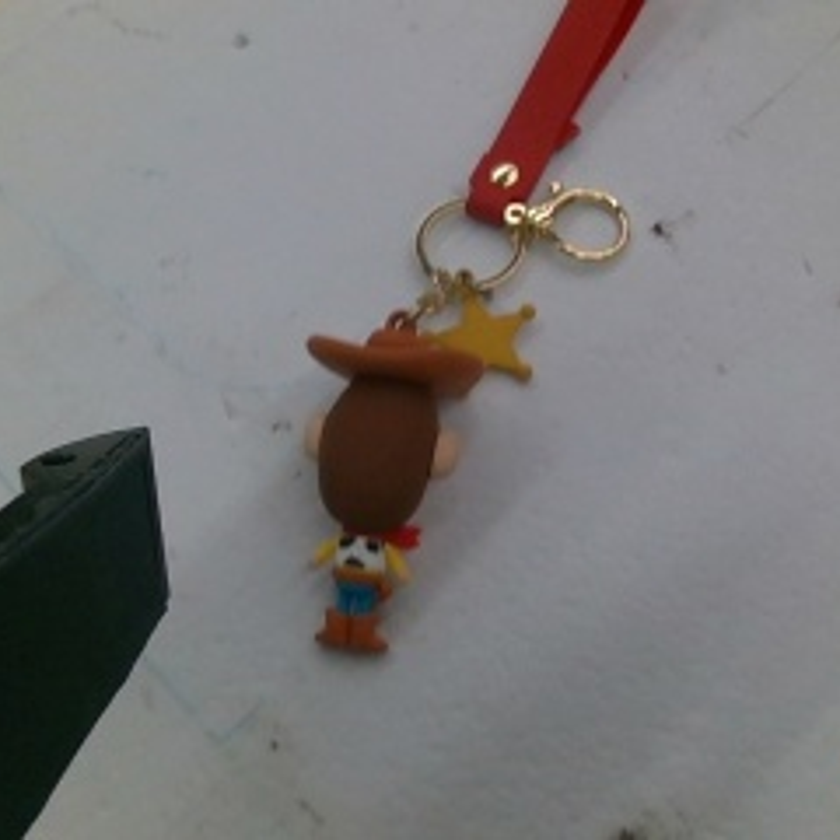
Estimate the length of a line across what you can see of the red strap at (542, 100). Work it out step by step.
True span ~ 1.7 cm
Edge pixels: (523, 90), (572, 117)
Span in pixels = sqrt((572 - 523)**2 + (117 - 90)**2) = 56 px
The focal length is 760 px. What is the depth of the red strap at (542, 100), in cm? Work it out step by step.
Depth = focal length * true span / span in pixels = 760 * 1.7 / 56 = 23.1 cm
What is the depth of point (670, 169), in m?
0.217
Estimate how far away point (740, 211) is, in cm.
20.9
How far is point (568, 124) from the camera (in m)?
0.219
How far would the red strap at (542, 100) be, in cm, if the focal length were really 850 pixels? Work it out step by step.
Depth = focal length * true span / span in pixels = 850 * 1.7 / 56 = 25.8 cm
